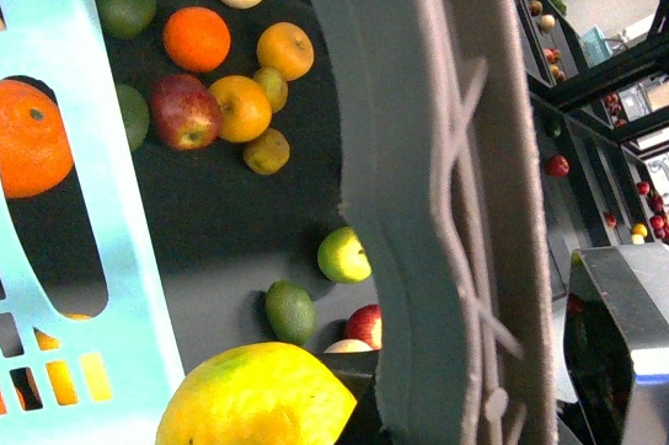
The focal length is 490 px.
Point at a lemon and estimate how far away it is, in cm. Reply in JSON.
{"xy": [257, 416], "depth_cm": 11.5}
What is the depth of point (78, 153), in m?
0.197
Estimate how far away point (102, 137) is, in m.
0.199
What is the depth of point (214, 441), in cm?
11.3
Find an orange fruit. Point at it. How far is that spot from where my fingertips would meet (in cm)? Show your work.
Where the fingertips would meet: pixel (434, 332), depth: about 10.2 cm
Orange fruit: pixel (197, 37), depth: about 57.9 cm
Ahead = object depth - fingertip depth = 57.9 - 10.2 = 47.7 cm
Right of the fingertips: about -24.0 cm
Down from the fingertips: about -25.0 cm
Total distance = sqrt(ahead^2 + right^2 + down^2) = sqrt(47.7^2 + (-24.0)^2 + (-25.0)^2) = 59.0 cm
